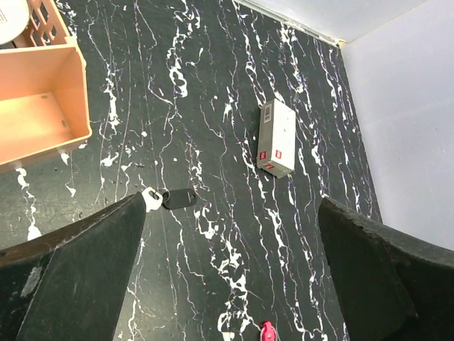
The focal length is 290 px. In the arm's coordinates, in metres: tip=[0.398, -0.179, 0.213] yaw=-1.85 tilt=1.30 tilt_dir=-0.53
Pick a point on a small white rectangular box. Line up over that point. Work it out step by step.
Small white rectangular box: at (276, 150)
Going straight down, the gripper lands at: (97, 230)
Error right in the image ≈ 0.230 m
Error up in the image ≈ 0.136 m
Image right, in the arm's axes = (cos(yaw), sin(yaw)) = (cos(-1.85), sin(-1.85)) = (-0.276, -0.961)
Image up, in the arm's axes = (-sin(yaw), cos(yaw)) = (0.961, -0.276)
Move = error right · image right + error up · image up = 0.230 · (-0.276, -0.961) + 0.136 · (0.961, -0.276) = (0.067, -0.259) m
Target = tip + move = (0.398, -0.179) + (0.067, -0.259) = (0.465, -0.438) m
Distance to move = √(0.067² + (-0.259)²) = 0.268 m
Lined up to begin with (within 0.02 m)? 0.268 ≥ 0.02, so no
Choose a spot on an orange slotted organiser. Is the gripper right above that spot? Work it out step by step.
Orange slotted organiser: at (43, 98)
Going straight down, the gripper lands at: (97, 230)
Error right in the image ≈ -0.070 m
Error up in the image ≈ 0.118 m
Image right, in the arm's axes = (cos(yaw), sin(yaw)) = (cos(-1.85), sin(-1.85)) = (-0.276, -0.961)
Image up, in the arm's axes = (-sin(yaw), cos(yaw)) = (0.961, -0.276)
Move = error right · image right + error up · image up = -0.070 · (-0.276, -0.961) + 0.118 · (0.961, -0.276) = (0.133, 0.035) m
Target = tip + move = (0.398, -0.179) + (0.133, 0.035) = (0.531, -0.144) m
Distance to move = √(0.133² + 0.035²) = 0.138 m
Lined up (within 0.02 m)? 0.138 ≥ 0.02, so no
